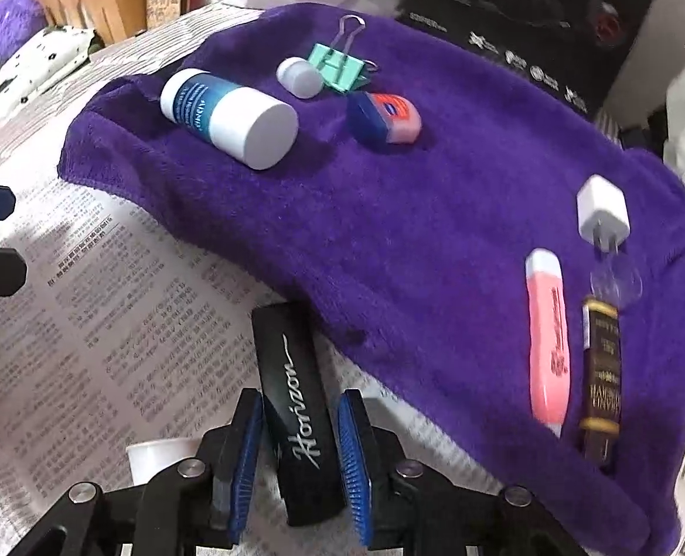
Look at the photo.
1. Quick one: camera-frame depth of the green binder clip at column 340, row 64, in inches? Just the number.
8.1
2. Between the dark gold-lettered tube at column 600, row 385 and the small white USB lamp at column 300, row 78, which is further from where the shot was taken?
small white USB lamp
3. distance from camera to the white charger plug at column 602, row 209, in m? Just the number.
0.154
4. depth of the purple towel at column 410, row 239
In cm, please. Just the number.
15.8
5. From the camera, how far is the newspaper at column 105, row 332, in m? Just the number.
0.128
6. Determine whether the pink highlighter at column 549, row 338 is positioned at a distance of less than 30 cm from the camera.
yes
